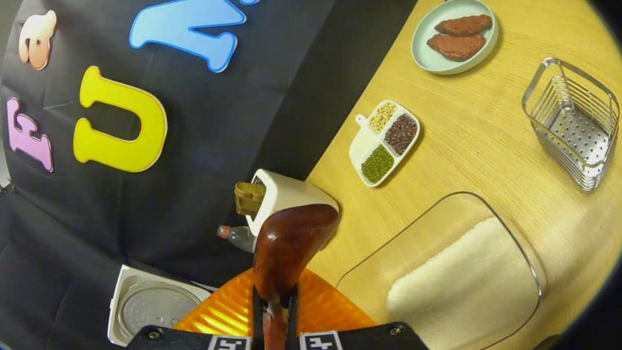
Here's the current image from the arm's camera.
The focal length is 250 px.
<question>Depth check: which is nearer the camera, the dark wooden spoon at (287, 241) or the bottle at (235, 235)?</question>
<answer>the dark wooden spoon</answer>
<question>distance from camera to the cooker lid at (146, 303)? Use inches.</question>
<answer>~14.5 inches</answer>
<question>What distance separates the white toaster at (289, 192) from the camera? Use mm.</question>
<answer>~473 millimetres</answer>
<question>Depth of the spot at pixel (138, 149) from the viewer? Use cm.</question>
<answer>~57.2 centimetres</answer>
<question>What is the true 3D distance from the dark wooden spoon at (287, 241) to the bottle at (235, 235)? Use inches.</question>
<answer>~18.2 inches</answer>
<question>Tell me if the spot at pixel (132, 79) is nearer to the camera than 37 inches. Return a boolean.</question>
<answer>true</answer>
